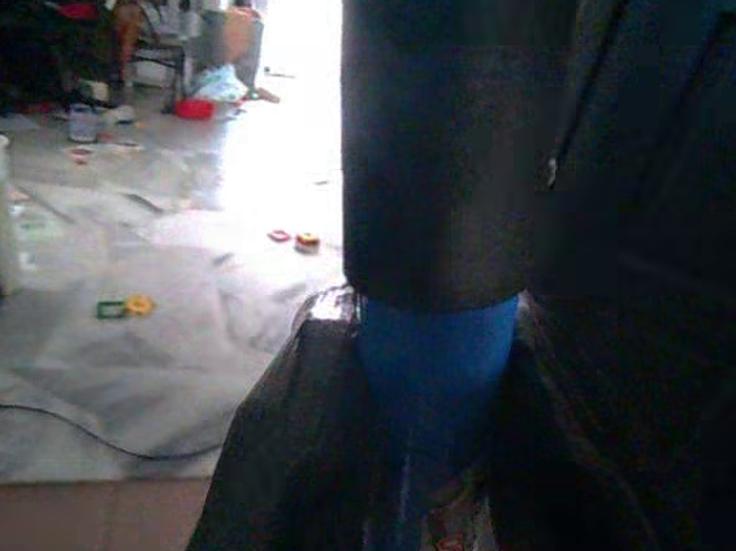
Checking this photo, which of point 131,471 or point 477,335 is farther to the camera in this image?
point 131,471

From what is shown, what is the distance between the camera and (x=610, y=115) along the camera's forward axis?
0.79 metres

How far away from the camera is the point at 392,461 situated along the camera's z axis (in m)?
0.08

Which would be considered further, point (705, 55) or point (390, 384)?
point (705, 55)

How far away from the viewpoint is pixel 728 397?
2.768 ft

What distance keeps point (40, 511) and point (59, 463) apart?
0.330 feet

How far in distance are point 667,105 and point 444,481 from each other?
83.9cm

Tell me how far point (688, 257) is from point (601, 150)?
8.34 inches

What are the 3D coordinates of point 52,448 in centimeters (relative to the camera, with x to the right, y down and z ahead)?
(-60.0, 33.0, 101.4)

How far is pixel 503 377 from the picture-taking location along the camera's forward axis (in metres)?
0.07

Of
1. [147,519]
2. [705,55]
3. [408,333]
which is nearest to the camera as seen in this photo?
[408,333]

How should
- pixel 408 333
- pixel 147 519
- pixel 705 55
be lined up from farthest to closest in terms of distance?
pixel 147 519 > pixel 705 55 > pixel 408 333

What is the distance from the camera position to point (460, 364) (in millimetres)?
67

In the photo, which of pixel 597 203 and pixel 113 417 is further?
pixel 113 417

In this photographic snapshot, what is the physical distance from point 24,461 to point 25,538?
16.3 centimetres

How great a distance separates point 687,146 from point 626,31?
0.18 m

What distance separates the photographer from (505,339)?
6.7 centimetres

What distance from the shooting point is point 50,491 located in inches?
36.97

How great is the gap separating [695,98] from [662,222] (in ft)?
0.60

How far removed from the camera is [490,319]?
0.214 feet

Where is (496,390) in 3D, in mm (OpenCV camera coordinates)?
(17, 16, 72)

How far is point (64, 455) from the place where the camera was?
39.71 inches

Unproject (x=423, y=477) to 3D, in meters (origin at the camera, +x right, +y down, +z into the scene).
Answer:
(0.008, 0.029, 0.077)
